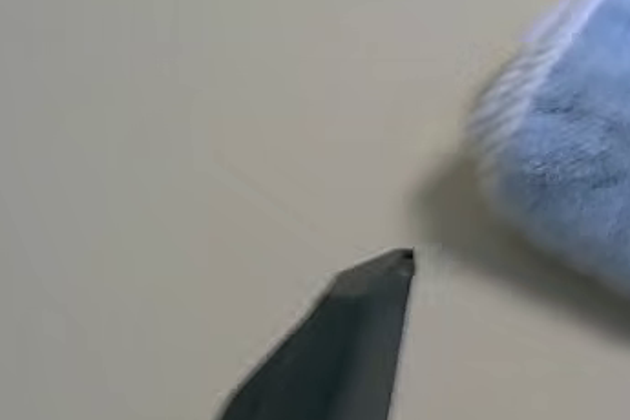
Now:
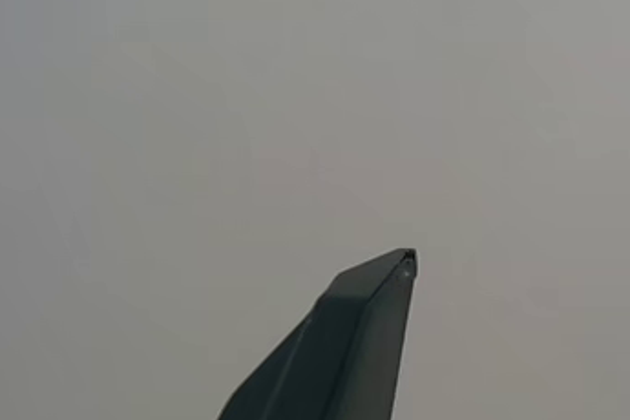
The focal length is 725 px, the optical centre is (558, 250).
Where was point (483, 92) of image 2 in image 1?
[545, 0]
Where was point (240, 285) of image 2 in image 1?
[234, 95]
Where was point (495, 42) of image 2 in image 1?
out of view
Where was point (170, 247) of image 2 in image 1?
[180, 35]
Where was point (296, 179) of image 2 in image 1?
[329, 16]
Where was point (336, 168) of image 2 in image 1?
[373, 20]
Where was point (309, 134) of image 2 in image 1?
out of view
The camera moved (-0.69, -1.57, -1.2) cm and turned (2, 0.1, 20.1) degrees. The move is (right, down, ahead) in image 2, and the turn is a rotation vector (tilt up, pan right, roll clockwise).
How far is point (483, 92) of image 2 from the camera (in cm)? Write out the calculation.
Same point in image 1: (545, 0)
Lens distortion: small
Without the rotation = (545, 0) rotated by (-2, -0.1, -20.1) degrees = (464, 47)
Shift in y = 47 - 92 = -45 px
Pixels from centre = 47 - 250 = -203 px
Depth = (focal length · move down - pixels from centre · move ahead) / shift = (725 · (-1.57) - (-203) · (-1.2)) / (-45) = (-1138.25 - 243.6) / (-45) = -1381.85 / (-45) = 30.7 cm
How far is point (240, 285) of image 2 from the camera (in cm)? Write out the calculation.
Same point in image 1: (234, 95)
Lens distortion: small
Without the rotation = (234, 95) rotated by (-2, -0.1, -20.1) degrees = (205, 241)
Shift in y = 241 - 285 = -44 px
Pixels from centre = 241 - 250 = -9 px
Depth = (focal length · move down - pixels from centre · move ahead) / shift = (725 · (-1.57) - (-9) · (-1.2)) / (-44) = (-1138.25 - 10.8) / (-44) = -1149.05 / (-44) = 26.1 cm
